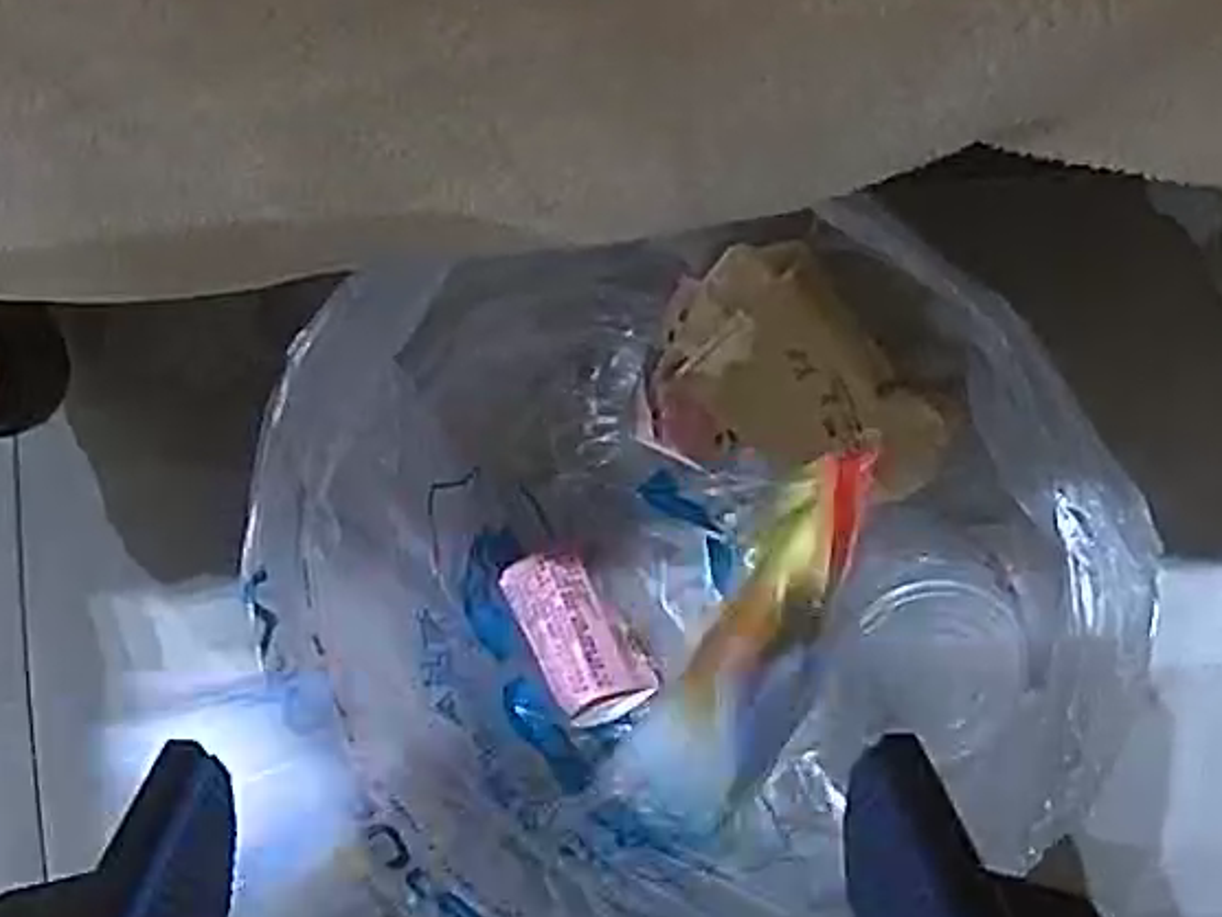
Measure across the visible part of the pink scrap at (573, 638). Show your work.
Physical span ≈ 6.6 cm
Edges: (518, 561), (623, 709)
Span in pixels = √((623 − 518)² + (709 − 561)²) = 181 px
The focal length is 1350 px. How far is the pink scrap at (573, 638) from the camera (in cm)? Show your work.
Depth = focal length × physical span ÷ span in pixels = 1350 × 6.6 ÷ 181 = 49.2 cm
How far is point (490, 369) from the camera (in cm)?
44.0
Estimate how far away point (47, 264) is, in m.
0.189
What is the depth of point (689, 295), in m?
0.426
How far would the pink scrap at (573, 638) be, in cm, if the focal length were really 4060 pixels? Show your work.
Depth = focal length × physical span ÷ span in pixels = 4060 × 6.6 ÷ 181 = 148.0 cm
